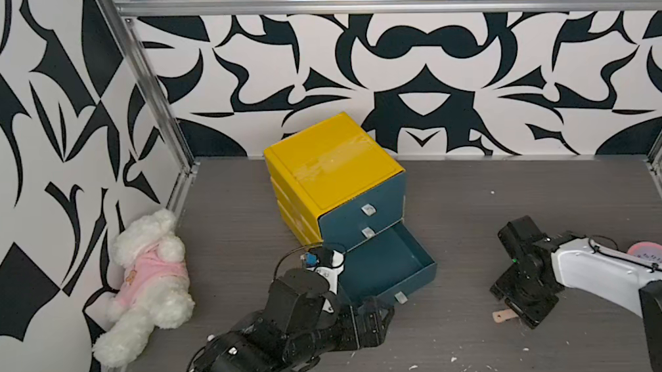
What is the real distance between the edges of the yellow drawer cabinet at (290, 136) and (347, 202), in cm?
19.2
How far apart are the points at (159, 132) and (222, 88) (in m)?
0.194
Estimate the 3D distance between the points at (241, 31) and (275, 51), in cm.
7.7
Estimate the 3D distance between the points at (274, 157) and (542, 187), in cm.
64.2
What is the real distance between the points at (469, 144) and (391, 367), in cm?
59.9
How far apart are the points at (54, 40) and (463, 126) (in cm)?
81.7
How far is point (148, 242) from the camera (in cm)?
95.9
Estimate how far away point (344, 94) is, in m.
1.126
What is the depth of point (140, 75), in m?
1.040
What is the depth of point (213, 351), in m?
0.547
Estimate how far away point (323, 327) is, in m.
0.654
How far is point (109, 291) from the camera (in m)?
0.961
